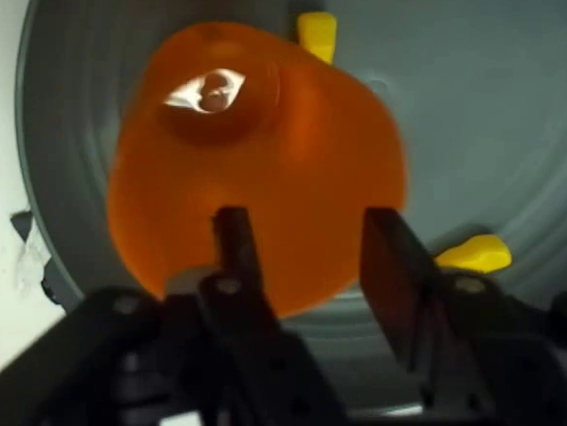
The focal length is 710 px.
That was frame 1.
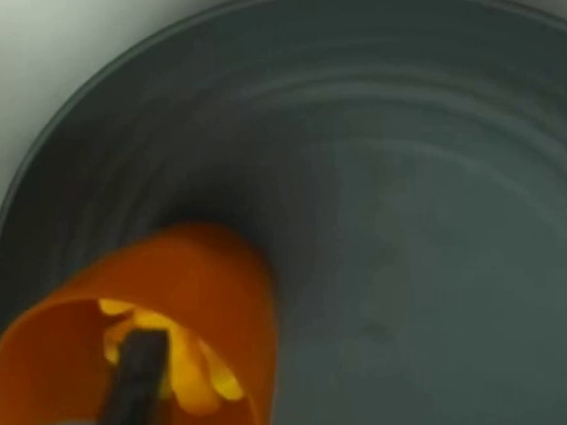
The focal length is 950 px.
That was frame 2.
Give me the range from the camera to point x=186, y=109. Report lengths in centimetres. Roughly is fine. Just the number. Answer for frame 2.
29
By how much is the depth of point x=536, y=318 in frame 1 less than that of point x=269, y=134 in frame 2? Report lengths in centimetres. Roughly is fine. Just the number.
16
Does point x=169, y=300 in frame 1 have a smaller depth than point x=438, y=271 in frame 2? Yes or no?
yes
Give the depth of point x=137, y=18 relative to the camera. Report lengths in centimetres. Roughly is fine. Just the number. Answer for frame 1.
23
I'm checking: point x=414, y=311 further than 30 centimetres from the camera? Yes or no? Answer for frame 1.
no
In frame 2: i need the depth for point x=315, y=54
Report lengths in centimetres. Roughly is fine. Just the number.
27
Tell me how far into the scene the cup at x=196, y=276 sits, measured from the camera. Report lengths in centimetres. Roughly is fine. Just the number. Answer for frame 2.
26
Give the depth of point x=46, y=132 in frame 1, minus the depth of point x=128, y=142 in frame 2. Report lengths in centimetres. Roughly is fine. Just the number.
-6
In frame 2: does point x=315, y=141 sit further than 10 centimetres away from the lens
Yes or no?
yes
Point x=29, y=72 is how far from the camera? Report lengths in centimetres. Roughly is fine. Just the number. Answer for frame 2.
30
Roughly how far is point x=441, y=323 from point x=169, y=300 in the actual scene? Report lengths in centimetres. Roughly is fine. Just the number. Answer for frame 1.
5
